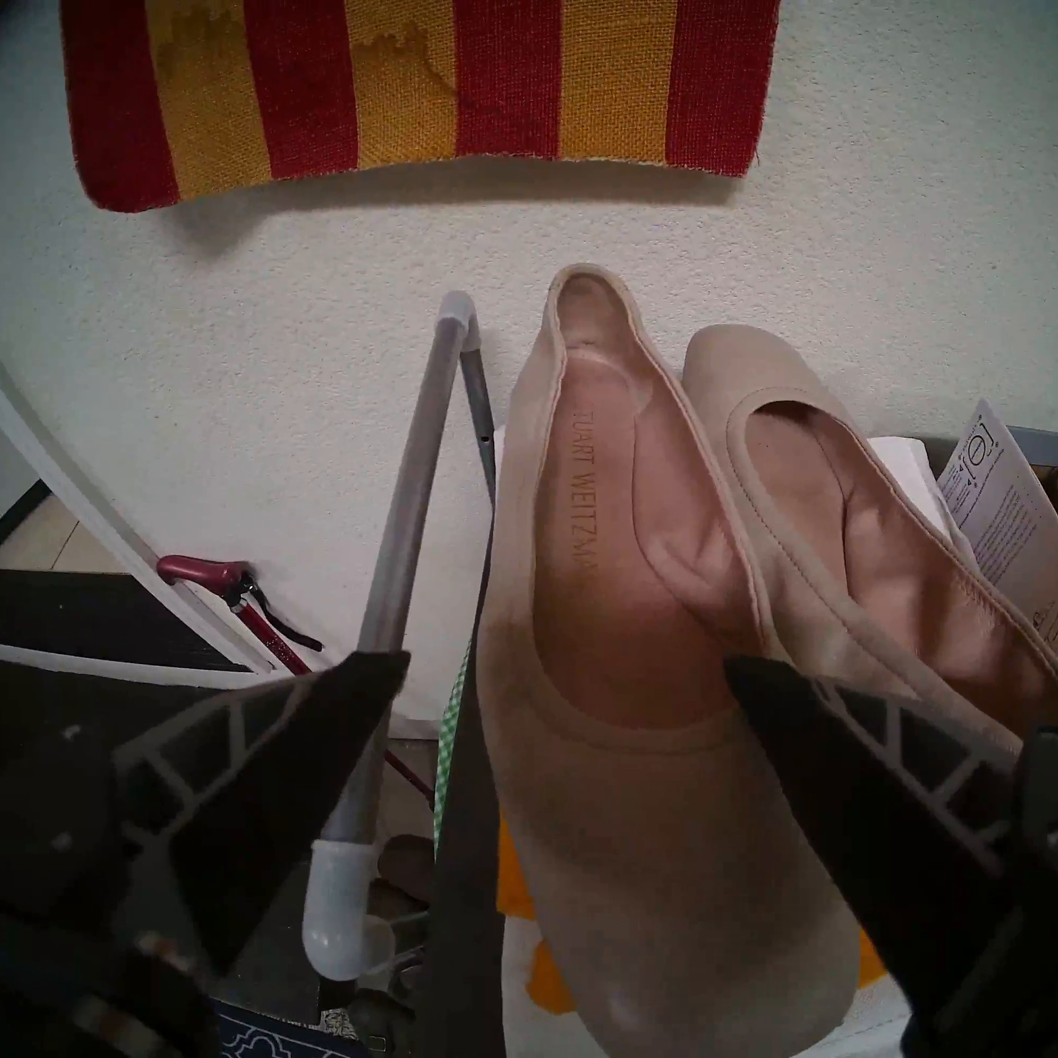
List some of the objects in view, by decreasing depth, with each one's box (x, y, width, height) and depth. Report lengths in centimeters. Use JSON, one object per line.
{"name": "red handled cane", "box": [156, 555, 279, 252], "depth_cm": 52.2}
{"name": "grey metal pipe rack", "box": [320, 292, 175, 552], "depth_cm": 23.7}
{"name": "red striped fabric", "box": [453, 0, 108, 158], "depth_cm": 20.8}
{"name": "red striped fabric", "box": [666, 0, 112, 177], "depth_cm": 19.8}
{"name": "red striped fabric", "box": [244, 0, 114, 179], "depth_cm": 19.3}
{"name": "beige ballet flat shoe", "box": [477, 266, 381, 792], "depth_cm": 13.8}
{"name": "orange plastic item", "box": [496, 814, 39, 106], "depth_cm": 12.8}
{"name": "orange plastic item", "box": [526, 940, 50, 75], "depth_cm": 11.6}

